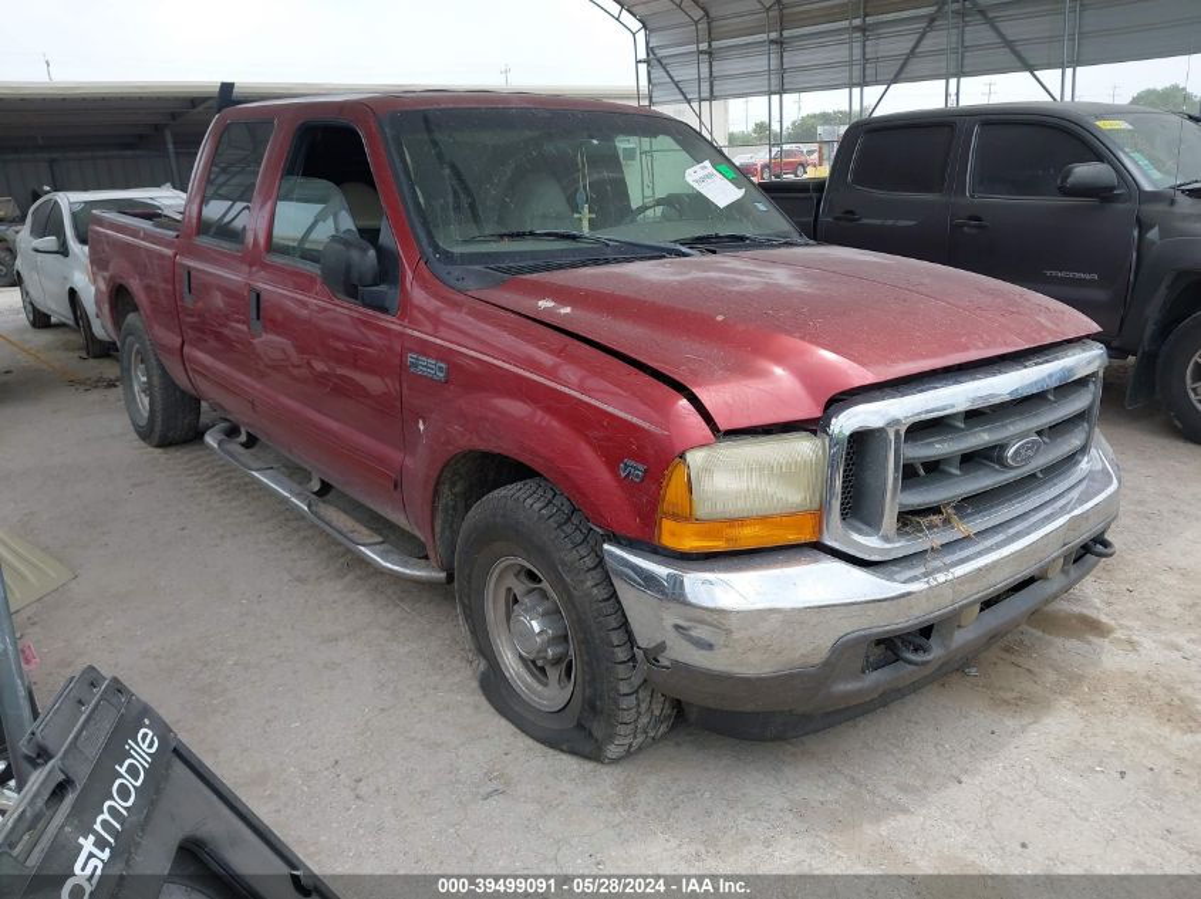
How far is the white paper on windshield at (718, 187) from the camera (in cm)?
405.5
